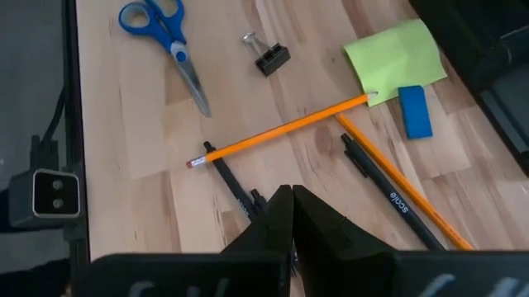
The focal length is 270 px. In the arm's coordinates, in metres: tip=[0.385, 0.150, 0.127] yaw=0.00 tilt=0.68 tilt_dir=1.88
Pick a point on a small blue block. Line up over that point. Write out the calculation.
Small blue block: at (417, 110)
Spot straight below the gripper: (318, 213)
Offset right in the picture ≈ 0.090 m
Offset up in the picture ≈ 0.086 m
Picture right, in the arm's axes = (cos(yaw), sin(yaw)) = (cos(0.00), sin(0.00)) = (1.000, 0.000)
Picture up, in the arm's axes = (-sin(yaw), cos(yaw)) = (0.000, 1.000)
Move = offset right × picture right + offset up × picture up = 0.090 × (1.000, 0.000) + 0.086 × (0.000, 1.000) = (0.090, 0.086) m
New position = tip + move = (0.385, 0.150) + (0.090, 0.086) = (0.475, 0.236) m
Length of the move = √(0.090² + 0.086²) = 0.124 m
Already lined up (within 0.02 m)? 0.124 ≥ 0.02, so no
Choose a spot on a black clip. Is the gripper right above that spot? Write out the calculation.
Black clip: at (269, 56)
Spot straight below the gripper: (318, 213)
Offset right in the picture ≈ -0.042 m
Offset up in the picture ≈ 0.157 m
Picture right, in the arm's axes = (cos(yaw), sin(yaw)) = (cos(0.00), sin(0.00)) = (1.000, 0.000)
Picture up, in the arm's axes = (-sin(yaw), cos(yaw)) = (0.000, 1.000)
Move = offset right × picture right + offset up × picture up = -0.042 × (1.000, 0.000) + 0.157 × (0.000, 1.000) = (-0.042, 0.157) m
New position = tip + move = (0.385, 0.150) + (-0.042, 0.157) = (0.343, 0.307) m
Length of the move = √((-0.042)² + 0.157²) = 0.163 m
Lined up (within 0.02 m)? 0.163 ≥ 0.02, so no
